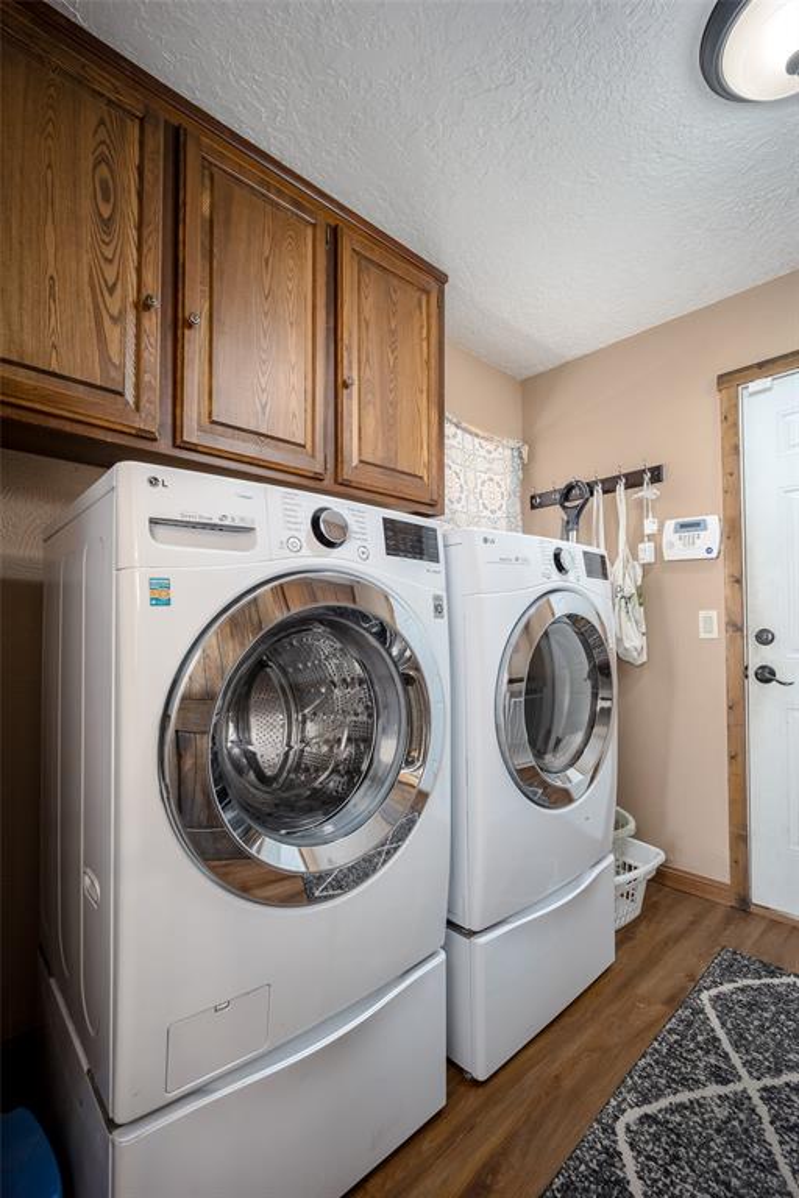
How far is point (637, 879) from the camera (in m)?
2.094
